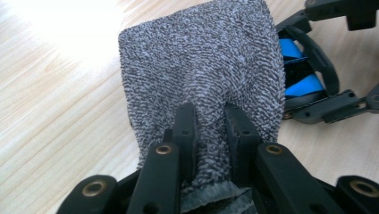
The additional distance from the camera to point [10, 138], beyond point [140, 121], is 1.8 inches.
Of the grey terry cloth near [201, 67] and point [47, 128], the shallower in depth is the grey terry cloth near [201, 67].
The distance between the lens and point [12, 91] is 6.6 inches.
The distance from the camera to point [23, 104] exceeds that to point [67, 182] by 1.0 inches.
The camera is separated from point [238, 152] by 2.9 inches.
